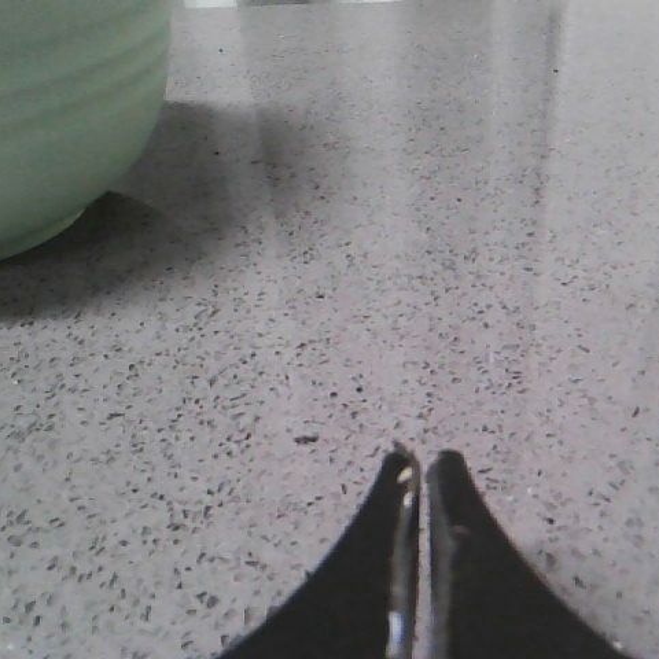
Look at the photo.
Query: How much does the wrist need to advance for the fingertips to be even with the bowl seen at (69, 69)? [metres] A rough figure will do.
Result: 0.11 m
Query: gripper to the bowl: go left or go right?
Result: Left
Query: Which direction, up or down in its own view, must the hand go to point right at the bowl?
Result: Up
